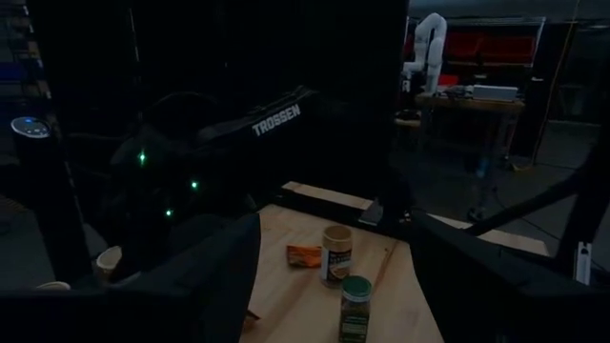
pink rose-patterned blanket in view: No.
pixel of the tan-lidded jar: (336, 254)
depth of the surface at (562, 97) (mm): 3637
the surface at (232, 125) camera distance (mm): 481
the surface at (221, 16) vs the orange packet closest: orange packet
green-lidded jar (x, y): (355, 307)
